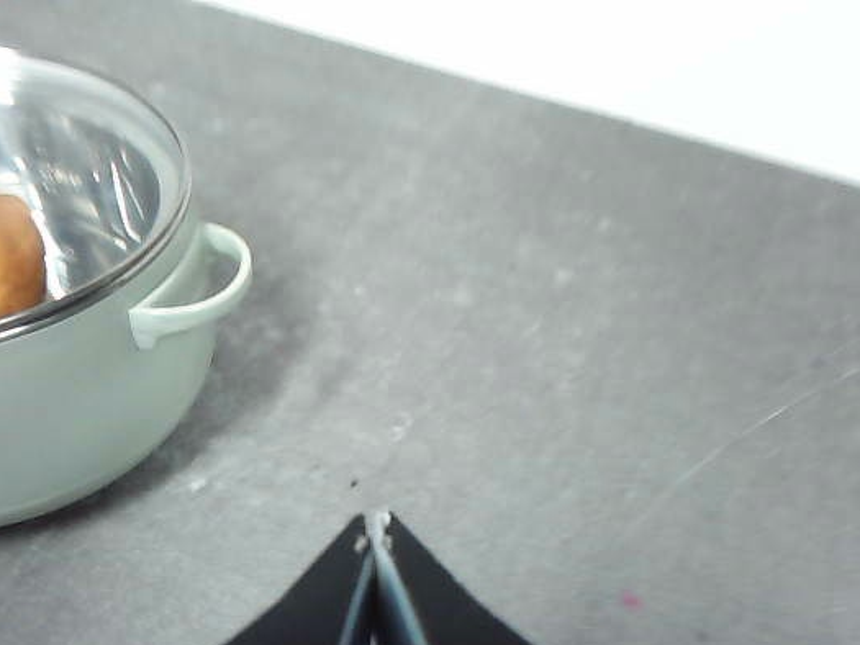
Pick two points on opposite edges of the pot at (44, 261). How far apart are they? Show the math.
Actual size ≈ 24.2 cm
Endpoints: (44, 61), (44, 511)
Apparent size = 511 − 61 = 450 px
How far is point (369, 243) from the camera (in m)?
0.566
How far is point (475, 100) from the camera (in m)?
0.737
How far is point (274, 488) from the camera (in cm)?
40.8
